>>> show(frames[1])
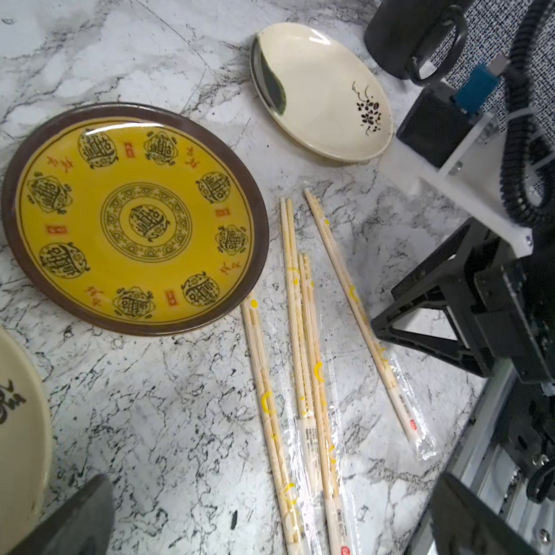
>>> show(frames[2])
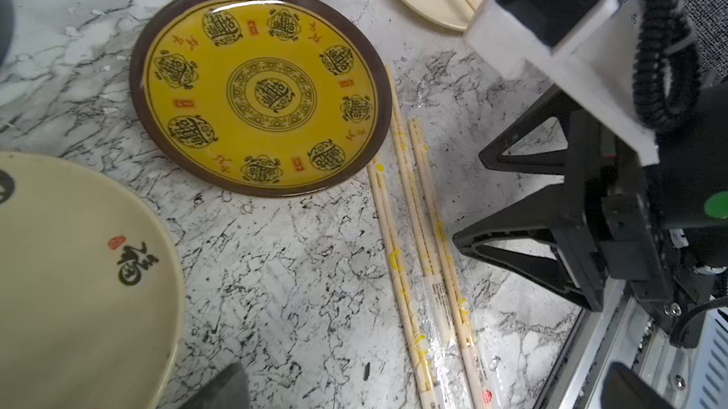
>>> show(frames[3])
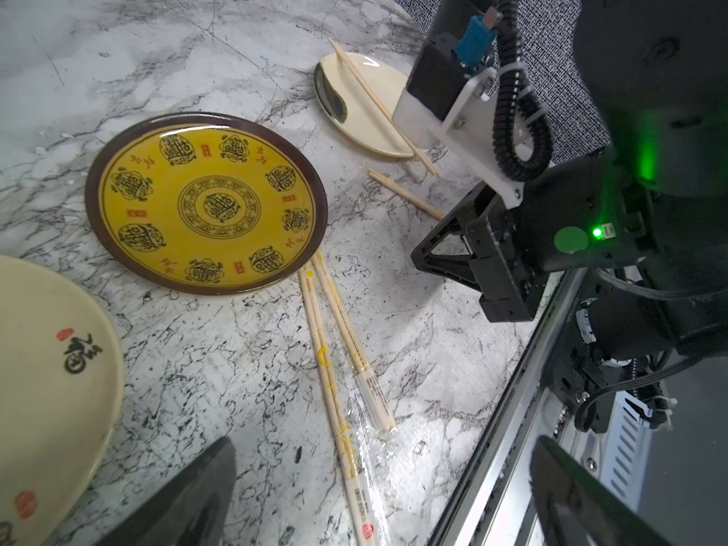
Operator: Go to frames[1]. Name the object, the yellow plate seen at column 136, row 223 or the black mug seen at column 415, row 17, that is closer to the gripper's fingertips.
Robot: The yellow plate
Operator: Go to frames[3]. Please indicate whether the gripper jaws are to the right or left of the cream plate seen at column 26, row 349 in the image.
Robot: Right
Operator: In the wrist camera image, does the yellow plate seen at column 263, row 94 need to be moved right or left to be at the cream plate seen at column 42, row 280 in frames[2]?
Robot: Left
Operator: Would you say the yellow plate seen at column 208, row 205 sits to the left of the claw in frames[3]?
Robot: Yep
